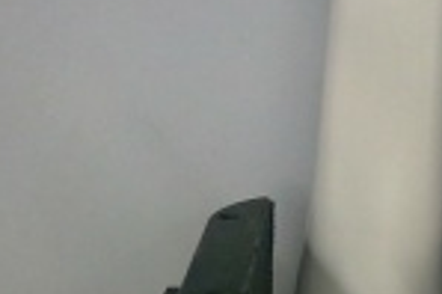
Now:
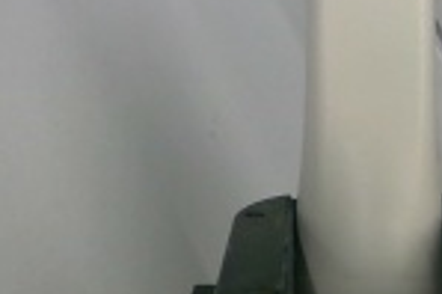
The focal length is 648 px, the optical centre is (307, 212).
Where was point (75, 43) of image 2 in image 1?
[189, 172]
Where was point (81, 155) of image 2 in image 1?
out of view
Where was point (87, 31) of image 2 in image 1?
[199, 150]
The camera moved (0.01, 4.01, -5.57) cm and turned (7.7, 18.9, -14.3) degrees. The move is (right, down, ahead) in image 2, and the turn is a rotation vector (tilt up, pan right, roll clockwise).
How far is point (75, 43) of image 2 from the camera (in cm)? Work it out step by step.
In image 1: (189, 172)
Lens distortion: small
With the camera's turn undone = (189, 172) rotated by (-7.7, -18.9, 14.3) degrees = (-48, 199)
Shift in y = 199 − 43 = 156 px
Pixels from centre = 199 − 212 = -13 px
Depth = (focal length × move down − pixels from centre × move ahead) / shift = (648 × 4.01 − (-13) × (-5.57)) / 156 = (2598.48 − 72.41) / 156 = 2526.07 / 156 = 16.2 cm
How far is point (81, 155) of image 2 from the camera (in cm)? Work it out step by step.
In image 1: out of view, so can't triangulate
Estimated depth ≈ 15.4 cm
